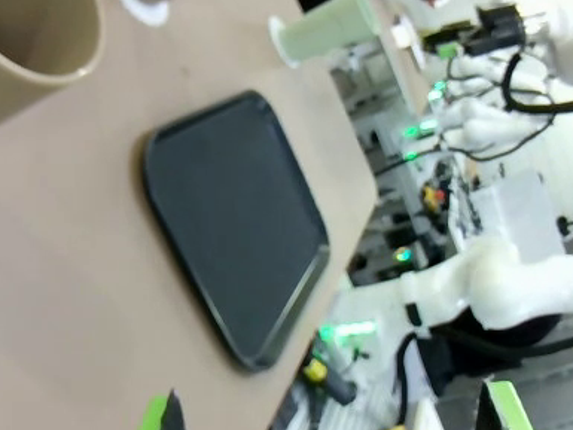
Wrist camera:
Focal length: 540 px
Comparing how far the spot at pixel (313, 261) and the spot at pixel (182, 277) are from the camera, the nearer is the spot at pixel (182, 277).
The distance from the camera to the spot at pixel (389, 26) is 239.4 centimetres.
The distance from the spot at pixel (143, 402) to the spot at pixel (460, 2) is 488.2 centimetres.
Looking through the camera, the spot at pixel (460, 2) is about 448.5 centimetres away.
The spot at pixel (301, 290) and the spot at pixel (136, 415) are 33.8 centimetres apart.
